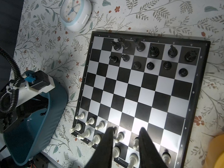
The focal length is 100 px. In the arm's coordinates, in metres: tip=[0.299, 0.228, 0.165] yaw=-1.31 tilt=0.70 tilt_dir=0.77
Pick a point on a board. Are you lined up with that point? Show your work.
Board: at (182, 99)
Where the gripper would land if lowered straight down: (149, 107)
Offset right in the picture ~ 0.064 m
Offset up in the picture ~ 0.018 m
Picture right, in the arm's axes = (cos(yaw), sin(yaw)) = (cos(-1.31), sin(-1.31)) = (0.258, -0.966)
Picture up, in the arm's axes = (-sin(yaw), cos(yaw)) = (0.966, 0.258)
Move = offset right * picture right + offset up * picture up = 0.064 * (0.258, -0.966) + 0.018 * (0.966, 0.258) = (0.034, -0.057) m
New position = tip + move = (0.299, 0.228) + (0.034, -0.057) = (0.333, 0.171) m
Length of the move = sqrt(0.034**2 + (-0.057)**2) = 0.066 m
Lined up (within 0.02 m)? 0.066 >= 0.02, so no
